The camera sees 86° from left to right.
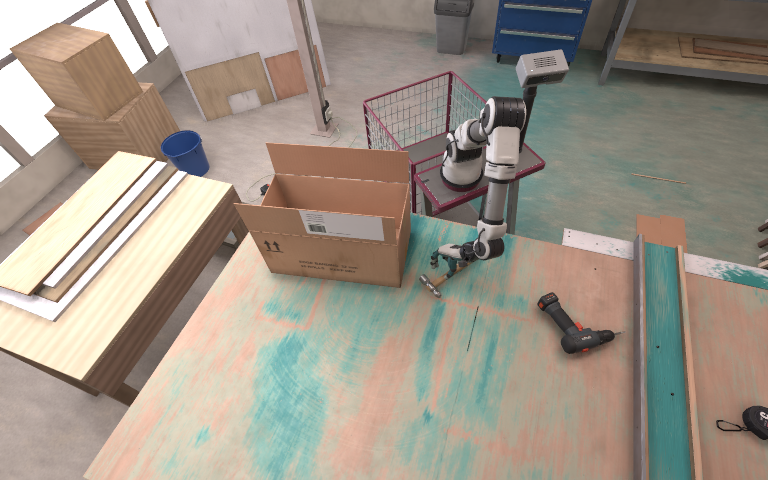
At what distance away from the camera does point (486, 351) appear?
1330 millimetres

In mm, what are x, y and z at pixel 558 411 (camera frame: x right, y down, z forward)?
(509, 500, 1207)

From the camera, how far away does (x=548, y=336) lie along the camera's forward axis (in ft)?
4.416

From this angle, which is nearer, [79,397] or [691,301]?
[691,301]

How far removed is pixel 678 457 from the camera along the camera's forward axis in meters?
1.103

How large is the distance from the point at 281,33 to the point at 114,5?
1.355m

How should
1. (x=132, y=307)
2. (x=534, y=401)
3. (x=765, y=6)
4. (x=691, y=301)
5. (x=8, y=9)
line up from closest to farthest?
(x=534, y=401) → (x=691, y=301) → (x=132, y=307) → (x=8, y=9) → (x=765, y=6)

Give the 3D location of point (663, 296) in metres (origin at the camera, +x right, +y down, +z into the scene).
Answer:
(0.936, 0.189, 1.386)

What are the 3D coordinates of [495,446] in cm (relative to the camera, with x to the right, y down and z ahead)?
(31.3, 58.0, 116.3)

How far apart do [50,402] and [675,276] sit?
2.922 m

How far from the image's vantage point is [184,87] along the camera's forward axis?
390.0 centimetres

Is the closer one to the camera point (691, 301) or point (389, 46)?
point (691, 301)

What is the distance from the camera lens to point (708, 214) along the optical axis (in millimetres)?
2582

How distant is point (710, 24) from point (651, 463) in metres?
3.784

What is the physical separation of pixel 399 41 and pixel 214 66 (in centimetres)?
181.8

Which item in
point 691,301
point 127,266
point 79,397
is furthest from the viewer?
point 79,397

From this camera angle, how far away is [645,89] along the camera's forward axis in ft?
11.113

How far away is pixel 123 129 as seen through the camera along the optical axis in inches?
111.28

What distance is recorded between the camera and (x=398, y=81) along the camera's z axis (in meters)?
3.709

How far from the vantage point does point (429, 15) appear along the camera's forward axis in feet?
13.303

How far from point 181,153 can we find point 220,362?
7.522ft

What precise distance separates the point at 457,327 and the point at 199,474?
0.880 m

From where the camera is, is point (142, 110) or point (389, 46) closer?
point (142, 110)
